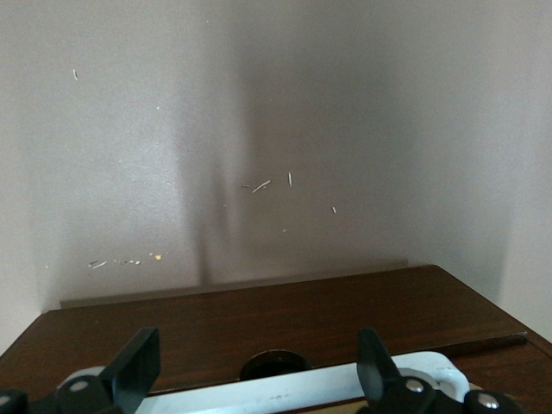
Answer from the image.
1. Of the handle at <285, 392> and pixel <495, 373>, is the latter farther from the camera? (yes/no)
yes
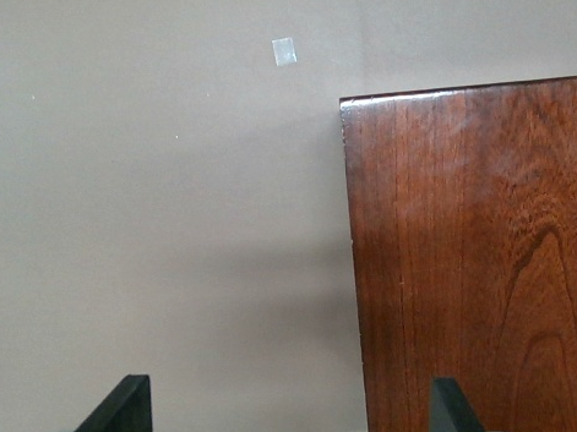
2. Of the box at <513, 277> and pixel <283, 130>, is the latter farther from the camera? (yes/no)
yes
